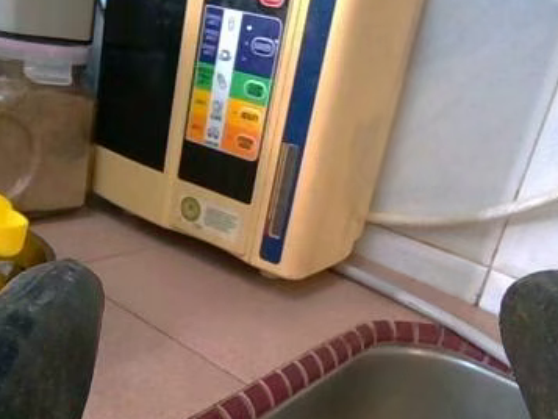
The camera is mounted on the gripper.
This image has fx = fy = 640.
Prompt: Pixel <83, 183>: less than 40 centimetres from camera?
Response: nope

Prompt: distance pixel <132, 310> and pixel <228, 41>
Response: The distance is about 0.202 metres.

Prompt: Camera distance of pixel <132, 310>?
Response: Pixel <132, 310> sits about 0.413 metres away.

